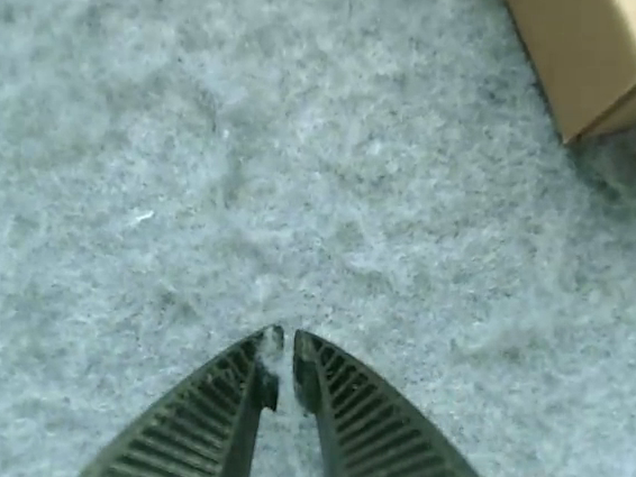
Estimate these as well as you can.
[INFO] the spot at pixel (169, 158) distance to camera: 146 millimeters
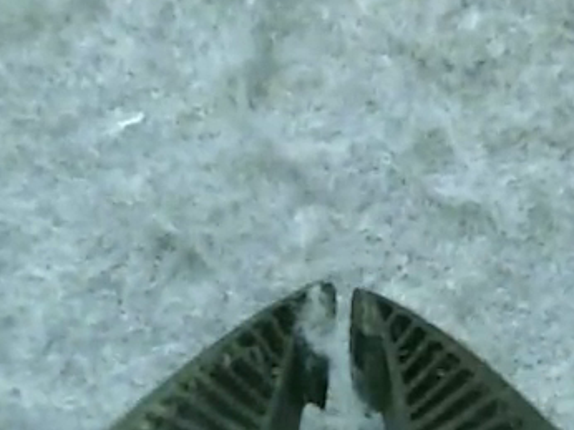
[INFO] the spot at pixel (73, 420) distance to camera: 143 millimeters
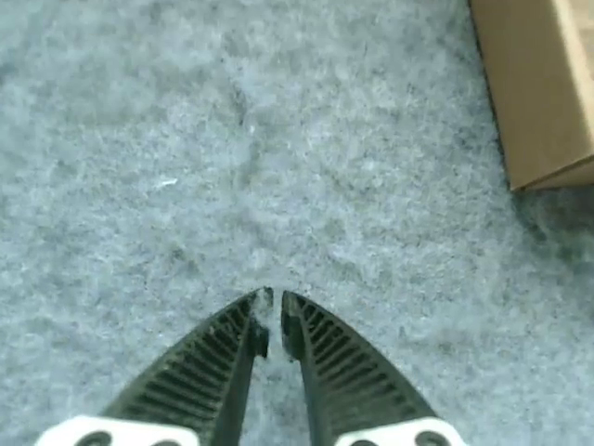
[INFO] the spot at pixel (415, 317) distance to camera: 139 millimeters
